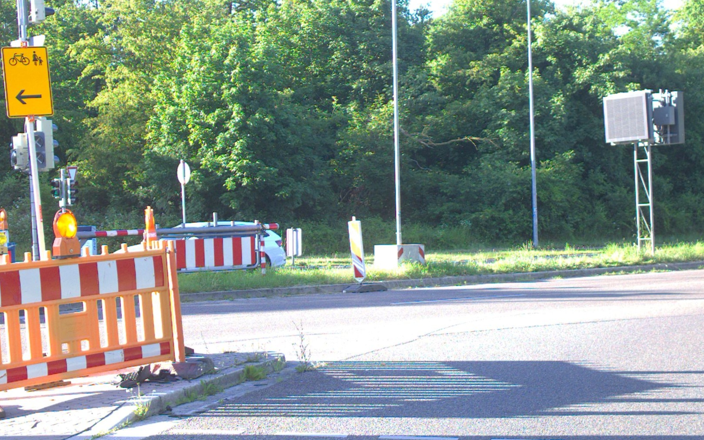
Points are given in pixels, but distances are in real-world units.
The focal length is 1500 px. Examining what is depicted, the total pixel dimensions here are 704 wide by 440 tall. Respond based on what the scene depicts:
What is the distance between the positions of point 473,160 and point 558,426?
59849 mm

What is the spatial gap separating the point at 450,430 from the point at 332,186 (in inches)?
1907

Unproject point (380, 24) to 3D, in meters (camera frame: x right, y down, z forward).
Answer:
(1.30, -8.90, 68.91)

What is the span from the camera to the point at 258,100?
54.9m

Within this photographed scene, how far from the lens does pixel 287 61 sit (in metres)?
56.8

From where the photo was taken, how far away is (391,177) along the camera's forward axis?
6067cm

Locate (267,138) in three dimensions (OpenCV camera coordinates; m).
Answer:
(-3.09, -2.97, 55.12)

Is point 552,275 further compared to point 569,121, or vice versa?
point 569,121

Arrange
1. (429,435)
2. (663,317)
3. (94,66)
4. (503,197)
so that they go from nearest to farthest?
(429,435), (663,317), (503,197), (94,66)

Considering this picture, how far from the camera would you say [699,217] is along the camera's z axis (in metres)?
65.0

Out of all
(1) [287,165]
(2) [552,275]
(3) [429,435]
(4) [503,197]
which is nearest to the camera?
(3) [429,435]

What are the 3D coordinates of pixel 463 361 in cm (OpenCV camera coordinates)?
(106, 134, 1438)

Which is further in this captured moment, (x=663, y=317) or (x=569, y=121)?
(x=569, y=121)

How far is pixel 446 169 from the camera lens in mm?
64159

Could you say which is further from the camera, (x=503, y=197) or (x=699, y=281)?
(x=503, y=197)

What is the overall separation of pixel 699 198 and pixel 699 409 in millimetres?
56575

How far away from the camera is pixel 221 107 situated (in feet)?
184

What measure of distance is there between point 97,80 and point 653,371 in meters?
62.3

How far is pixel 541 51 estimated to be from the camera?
66970 mm

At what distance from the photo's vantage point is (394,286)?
27.3m

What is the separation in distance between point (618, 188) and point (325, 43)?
1443 centimetres

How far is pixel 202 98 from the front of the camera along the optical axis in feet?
181

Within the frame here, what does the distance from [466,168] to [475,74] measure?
4153mm
